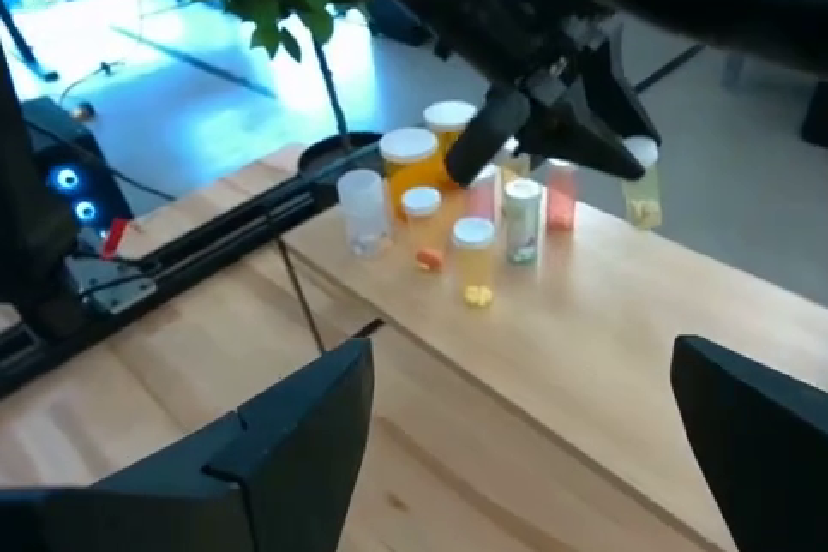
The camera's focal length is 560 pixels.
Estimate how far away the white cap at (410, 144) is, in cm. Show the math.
Real span ≈ 4.2 cm
Endpoints: (381, 149), (435, 140)
Span in the image = √((435 - 381)² + (149 - 140)²) = 55 px
Depth = focal length × real span / span in the image = 560 × 4.2 / 55 = 42.8 cm
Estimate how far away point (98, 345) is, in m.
0.57
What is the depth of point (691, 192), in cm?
218.6
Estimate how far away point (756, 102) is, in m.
2.71
